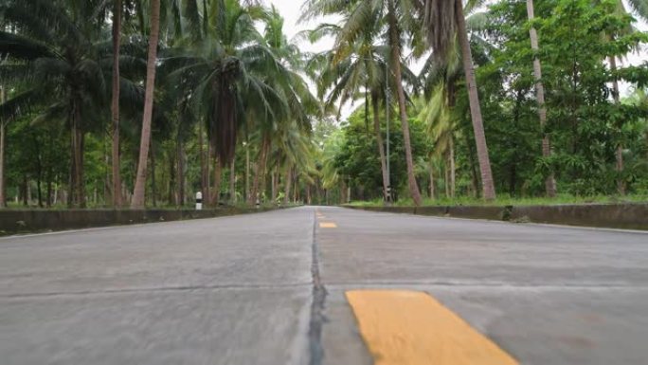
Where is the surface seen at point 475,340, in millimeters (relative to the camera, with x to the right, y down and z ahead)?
(412, 431, 1323)

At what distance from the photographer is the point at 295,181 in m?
69.9

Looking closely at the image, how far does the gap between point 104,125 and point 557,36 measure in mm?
20506

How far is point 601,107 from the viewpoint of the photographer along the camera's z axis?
35.0 ft

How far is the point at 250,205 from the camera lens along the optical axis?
29.2 metres

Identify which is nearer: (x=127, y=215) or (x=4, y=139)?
(x=127, y=215)

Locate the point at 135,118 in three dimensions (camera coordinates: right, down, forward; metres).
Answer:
(-8.19, -2.77, 21.16)

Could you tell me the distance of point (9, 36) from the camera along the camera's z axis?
15.8 metres

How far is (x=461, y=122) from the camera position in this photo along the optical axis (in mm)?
20516

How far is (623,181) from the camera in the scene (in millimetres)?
10844

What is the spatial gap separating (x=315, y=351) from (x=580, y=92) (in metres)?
11.9

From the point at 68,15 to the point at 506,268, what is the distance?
1795 cm

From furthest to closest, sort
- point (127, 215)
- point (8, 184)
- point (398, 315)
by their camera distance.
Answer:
1. point (8, 184)
2. point (127, 215)
3. point (398, 315)

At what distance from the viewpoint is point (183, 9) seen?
1798 centimetres

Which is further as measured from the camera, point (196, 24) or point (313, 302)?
point (196, 24)

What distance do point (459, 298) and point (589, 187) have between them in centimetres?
1040

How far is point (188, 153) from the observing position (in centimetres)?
4131

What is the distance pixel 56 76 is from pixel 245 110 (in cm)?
829

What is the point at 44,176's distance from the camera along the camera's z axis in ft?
97.9

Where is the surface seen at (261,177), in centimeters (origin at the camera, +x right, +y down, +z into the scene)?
(-448, -34, 3450)

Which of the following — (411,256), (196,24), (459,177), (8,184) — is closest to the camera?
(411,256)

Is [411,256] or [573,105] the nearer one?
[411,256]

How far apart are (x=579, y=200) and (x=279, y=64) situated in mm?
16341
